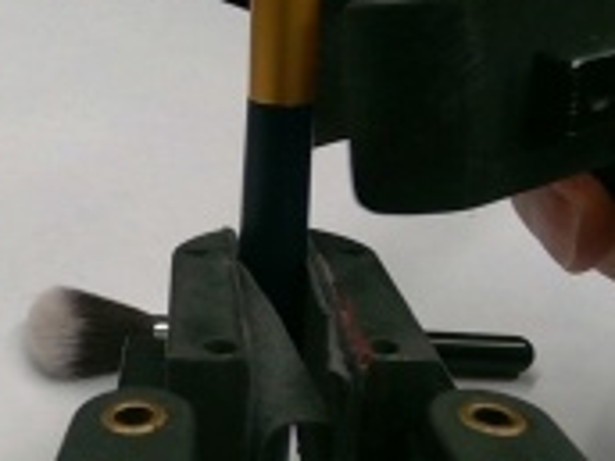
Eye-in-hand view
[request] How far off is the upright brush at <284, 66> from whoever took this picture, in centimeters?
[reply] I'd say 8 cm.
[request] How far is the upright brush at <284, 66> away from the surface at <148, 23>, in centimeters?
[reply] Somewhere around 42 cm.
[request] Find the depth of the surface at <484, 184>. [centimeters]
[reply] Around 9 cm.
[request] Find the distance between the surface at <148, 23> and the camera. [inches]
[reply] About 19 in.
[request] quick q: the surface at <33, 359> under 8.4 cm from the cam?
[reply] No.
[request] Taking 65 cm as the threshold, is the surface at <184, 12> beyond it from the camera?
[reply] No.
